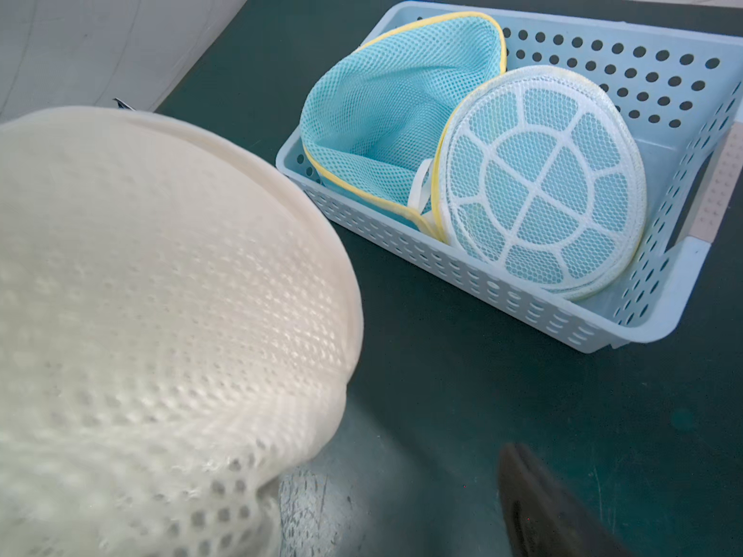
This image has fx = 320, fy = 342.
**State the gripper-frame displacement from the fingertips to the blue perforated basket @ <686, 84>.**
24 cm to the right / 10 cm up / 23 cm forward.

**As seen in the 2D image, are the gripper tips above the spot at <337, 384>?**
No.

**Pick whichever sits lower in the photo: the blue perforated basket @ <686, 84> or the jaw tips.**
The jaw tips.

